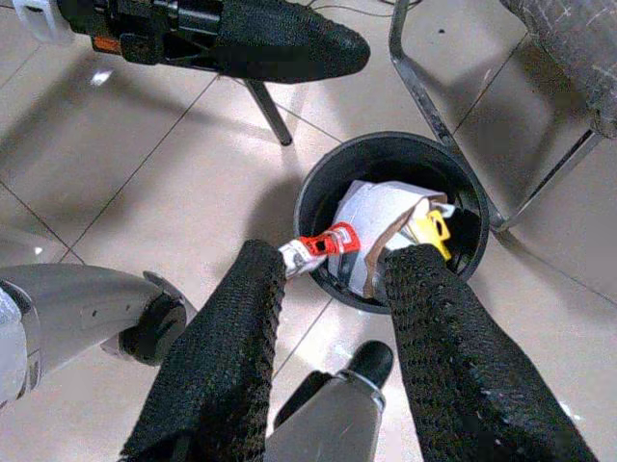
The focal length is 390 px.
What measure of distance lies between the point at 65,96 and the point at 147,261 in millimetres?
533

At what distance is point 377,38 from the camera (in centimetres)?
85.1

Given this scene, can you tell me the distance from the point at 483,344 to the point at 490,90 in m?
0.830

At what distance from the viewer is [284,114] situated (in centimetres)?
85.1

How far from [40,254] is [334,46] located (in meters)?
0.967

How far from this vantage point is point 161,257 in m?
0.819

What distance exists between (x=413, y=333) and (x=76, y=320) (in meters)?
0.299

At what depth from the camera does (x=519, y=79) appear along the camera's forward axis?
30.12 inches

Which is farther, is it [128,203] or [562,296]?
[128,203]

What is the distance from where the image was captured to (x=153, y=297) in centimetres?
40.7

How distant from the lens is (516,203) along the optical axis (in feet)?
2.300

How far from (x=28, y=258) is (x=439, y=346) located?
41.61 inches

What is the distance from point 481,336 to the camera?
0.215 ft

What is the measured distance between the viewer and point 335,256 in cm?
56.6

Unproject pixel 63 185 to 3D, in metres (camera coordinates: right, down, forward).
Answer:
(-0.587, -0.102, 0.930)

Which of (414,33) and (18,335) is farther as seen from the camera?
(414,33)

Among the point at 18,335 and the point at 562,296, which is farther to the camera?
the point at 562,296

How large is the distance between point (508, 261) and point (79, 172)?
0.947 m

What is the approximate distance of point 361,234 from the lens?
561mm

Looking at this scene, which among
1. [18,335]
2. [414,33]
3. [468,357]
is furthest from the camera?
[414,33]

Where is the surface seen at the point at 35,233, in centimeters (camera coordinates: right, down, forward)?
(-63.8, 1.3, 90.8)

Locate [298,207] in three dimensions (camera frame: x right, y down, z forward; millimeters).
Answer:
(-15, -27, 528)

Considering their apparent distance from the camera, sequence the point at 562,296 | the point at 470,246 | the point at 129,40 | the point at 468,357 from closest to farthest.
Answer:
the point at 468,357 < the point at 129,40 < the point at 470,246 < the point at 562,296
